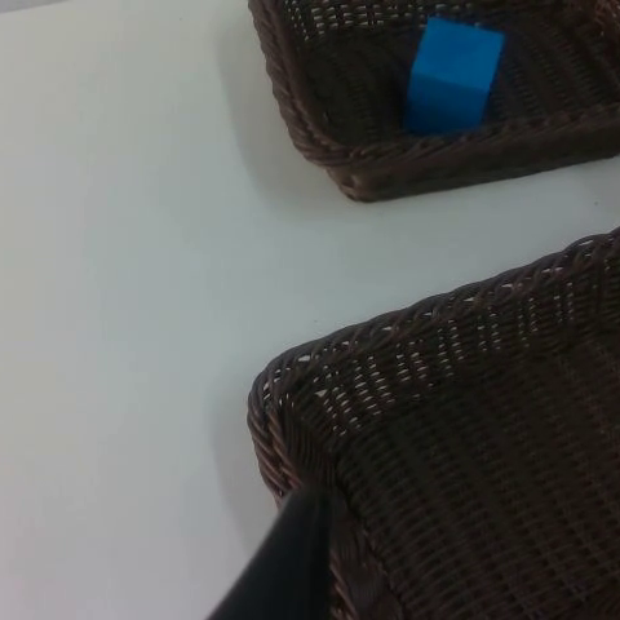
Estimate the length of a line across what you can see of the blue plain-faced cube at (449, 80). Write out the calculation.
Actual size ≈ 4.9 cm
Opposite edges: (411, 71), (489, 91)
Size in pixels = sqrt((489 - 411)^2 + (91 - 71)^2) = 81 px
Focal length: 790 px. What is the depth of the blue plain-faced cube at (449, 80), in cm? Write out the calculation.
Distance from the camera = focal length * actual size / size in pixels = 790 * 4.9 / 81 = 47.8 cm
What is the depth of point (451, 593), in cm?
38.3
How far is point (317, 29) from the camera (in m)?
0.564
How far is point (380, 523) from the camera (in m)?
0.399
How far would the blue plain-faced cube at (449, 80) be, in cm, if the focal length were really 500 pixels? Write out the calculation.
Distance from the camera = focal length * actual size / size in pixels = 500 * 4.9 / 81 = 30.2 cm
